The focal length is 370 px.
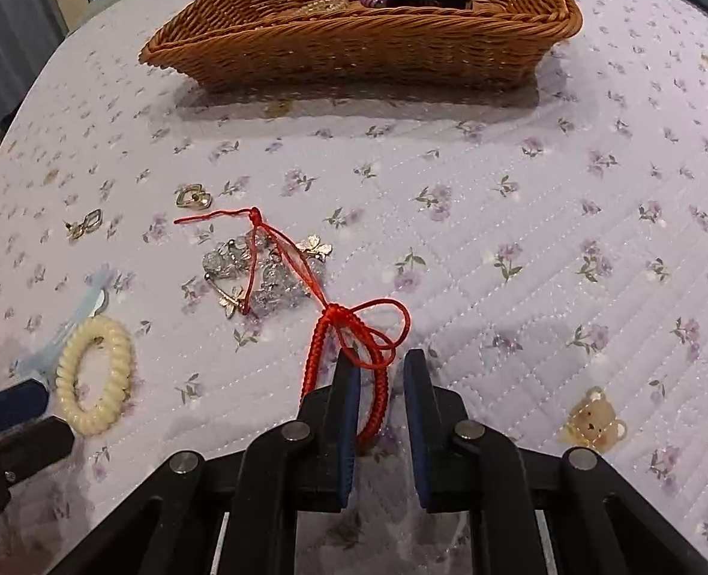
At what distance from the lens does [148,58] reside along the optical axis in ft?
0.612

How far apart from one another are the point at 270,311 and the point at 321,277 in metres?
0.024

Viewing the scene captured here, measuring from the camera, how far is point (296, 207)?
6.61 inches

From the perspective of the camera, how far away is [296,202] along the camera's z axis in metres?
0.169

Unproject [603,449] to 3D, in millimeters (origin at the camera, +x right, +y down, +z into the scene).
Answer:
(81, 56, 93)

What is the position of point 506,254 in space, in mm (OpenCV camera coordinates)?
(59, -13, 135)

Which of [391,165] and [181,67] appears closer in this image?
[391,165]

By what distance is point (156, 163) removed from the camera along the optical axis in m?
0.204

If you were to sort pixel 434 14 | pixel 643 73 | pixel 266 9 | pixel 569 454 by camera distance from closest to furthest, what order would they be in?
pixel 569 454 < pixel 434 14 < pixel 643 73 < pixel 266 9

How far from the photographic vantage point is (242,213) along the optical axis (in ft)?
0.565

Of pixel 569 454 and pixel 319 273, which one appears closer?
pixel 569 454

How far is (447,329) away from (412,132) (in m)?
0.109

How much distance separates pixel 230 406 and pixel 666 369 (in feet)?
0.537

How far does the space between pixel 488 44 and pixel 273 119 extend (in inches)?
5.24

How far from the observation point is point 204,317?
5.76 inches

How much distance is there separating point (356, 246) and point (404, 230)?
0.021m

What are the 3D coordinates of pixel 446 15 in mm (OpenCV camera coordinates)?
(41, -127, 134)

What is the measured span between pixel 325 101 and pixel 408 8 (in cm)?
8.3

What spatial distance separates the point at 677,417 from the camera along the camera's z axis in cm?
8.9

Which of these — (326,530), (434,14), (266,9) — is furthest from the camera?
(266,9)

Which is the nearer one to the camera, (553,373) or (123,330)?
(553,373)

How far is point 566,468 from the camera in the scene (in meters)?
0.062

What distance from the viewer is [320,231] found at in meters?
0.159
